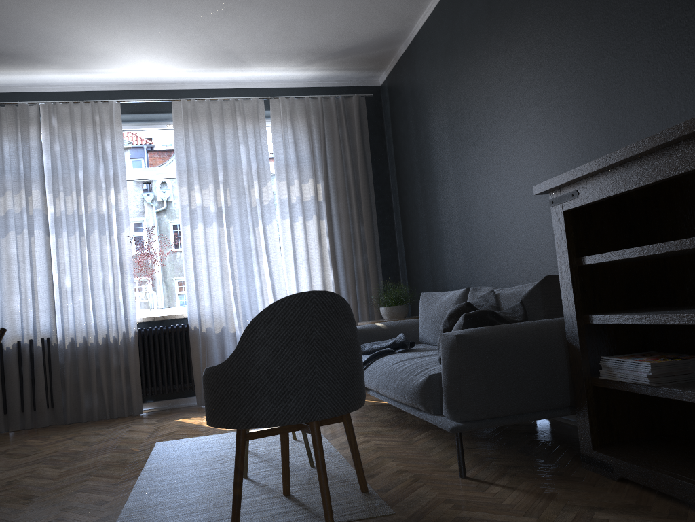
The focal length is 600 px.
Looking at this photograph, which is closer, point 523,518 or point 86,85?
point 523,518

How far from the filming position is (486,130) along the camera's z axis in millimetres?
3926

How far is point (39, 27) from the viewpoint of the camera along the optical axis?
14.4 ft

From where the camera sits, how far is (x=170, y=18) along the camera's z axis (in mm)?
4466

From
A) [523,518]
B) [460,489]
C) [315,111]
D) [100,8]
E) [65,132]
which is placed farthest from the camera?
[315,111]

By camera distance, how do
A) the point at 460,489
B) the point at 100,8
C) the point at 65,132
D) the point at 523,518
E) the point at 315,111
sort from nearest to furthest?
the point at 523,518 < the point at 460,489 < the point at 100,8 < the point at 65,132 < the point at 315,111

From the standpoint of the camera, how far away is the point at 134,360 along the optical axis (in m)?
5.22

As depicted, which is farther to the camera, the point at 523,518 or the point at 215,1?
the point at 215,1

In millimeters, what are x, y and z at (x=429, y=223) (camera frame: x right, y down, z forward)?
(696, -399, 5082)

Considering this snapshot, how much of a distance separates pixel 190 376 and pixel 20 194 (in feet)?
7.06

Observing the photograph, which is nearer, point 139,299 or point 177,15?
point 177,15

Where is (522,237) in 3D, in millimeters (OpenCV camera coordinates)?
(1046, -197, 3589)

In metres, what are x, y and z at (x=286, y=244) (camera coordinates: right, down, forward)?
(-0.57, -0.24, 5.59)

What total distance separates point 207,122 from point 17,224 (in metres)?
1.85

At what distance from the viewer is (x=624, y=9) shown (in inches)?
102

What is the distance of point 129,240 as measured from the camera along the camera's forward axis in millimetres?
5329

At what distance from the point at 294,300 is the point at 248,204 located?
3.62 meters

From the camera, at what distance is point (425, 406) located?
107 inches

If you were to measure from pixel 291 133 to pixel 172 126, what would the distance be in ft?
3.86

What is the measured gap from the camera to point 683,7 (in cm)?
228

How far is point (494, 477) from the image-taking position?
7.97 feet

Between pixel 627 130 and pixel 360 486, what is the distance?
190 centimetres

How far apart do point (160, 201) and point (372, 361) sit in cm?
304
